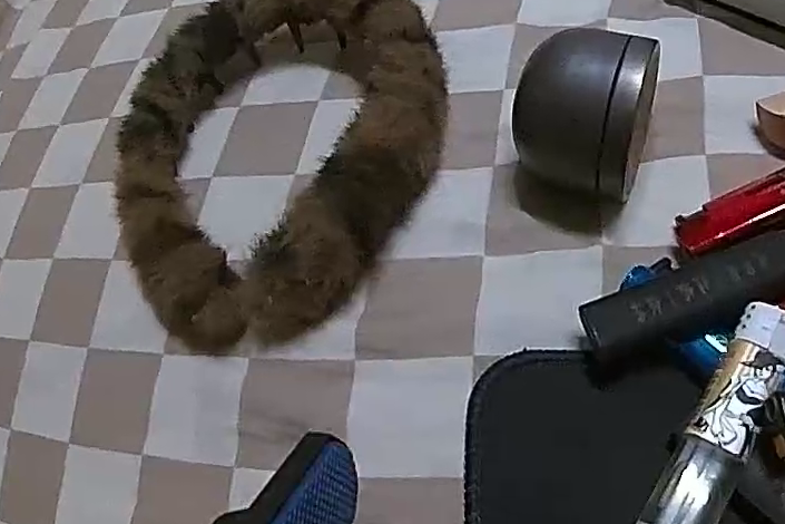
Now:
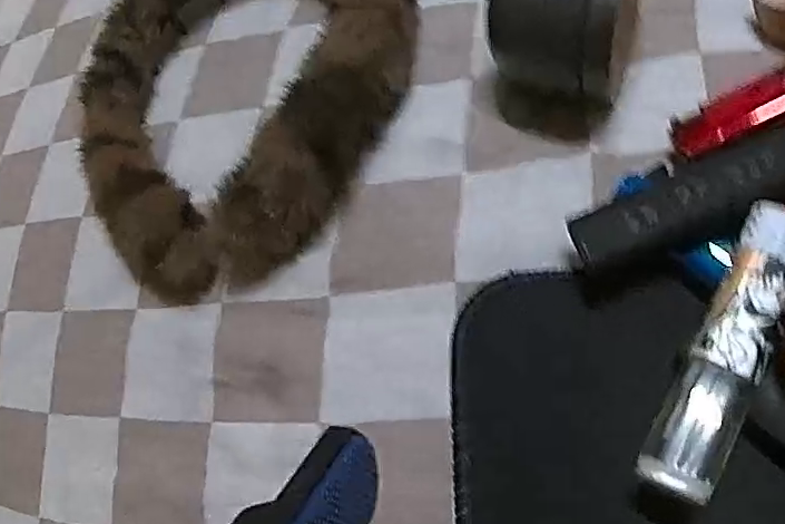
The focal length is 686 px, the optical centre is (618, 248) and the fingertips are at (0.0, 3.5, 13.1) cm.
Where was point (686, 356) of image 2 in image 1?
[681, 436]
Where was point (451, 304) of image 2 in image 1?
[468, 376]
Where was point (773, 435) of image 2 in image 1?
[757, 508]
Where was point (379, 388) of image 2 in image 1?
[398, 448]
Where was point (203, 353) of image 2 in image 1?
[229, 403]
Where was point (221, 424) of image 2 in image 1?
[243, 469]
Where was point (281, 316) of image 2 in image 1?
[307, 374]
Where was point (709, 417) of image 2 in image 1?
[700, 490]
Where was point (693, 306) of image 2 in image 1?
[689, 391]
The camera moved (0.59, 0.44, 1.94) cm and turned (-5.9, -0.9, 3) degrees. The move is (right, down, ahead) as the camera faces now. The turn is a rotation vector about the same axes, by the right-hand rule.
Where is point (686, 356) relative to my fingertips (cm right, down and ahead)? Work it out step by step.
Same point in image 1: (681, 436)
Lens distortion: too large to triangulate
Estimated depth ≈ 16.0 cm
Right of the camera = (x - centre x) * depth / focal length = (686 - 618) * 16.0 / 686 = 1.6 cm
Down from the camera = (y - centre y) * depth / focal length = (356 - 248) * 16.0 / 686 = 2.5 cm
From the fingertips = (right, down, depth) - fingertips = (1.6, 2.5, 16.0) - (0.0, 3.5, 13.1) = (1.6, -1.0, 2.9) cm
Between the fingers? no
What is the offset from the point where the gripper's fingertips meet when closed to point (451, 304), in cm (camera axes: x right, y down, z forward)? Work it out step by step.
Same point in image 1: (468, 376)
Lens distortion: small
Corrected for the turn = (468, 376) rotated by (5.9, 0.9, -3) degrees = (486, 311)
Shift in x = 486 - 451 = 35 px
Pixels from centre = 486 - 618 = -132 px
Depth = (focal length * move right - pixels from centre * move ahead) / shift = (686 * 0.59 - (-132) * 1.94) / 35 = (404.74 - (-256.08)) / 35 = 660.82 / 35 = 18.9 cm
Right of the camera = (x - centre x) * depth / focal length = (451 - 618) * 18.9 / 686 = -4.6 cm
Down from the camera = (y - centre y) * depth / focal length = (304 - 248) * 18.9 / 686 = 1.5 cm
From the fingertips = (right, down, depth) - fingertips = (-4.6, 1.5, 18.9) - (0.0, 3.5, 13.1) = (-4.6, -2.0, 5.8) cm
Between the fingers? no
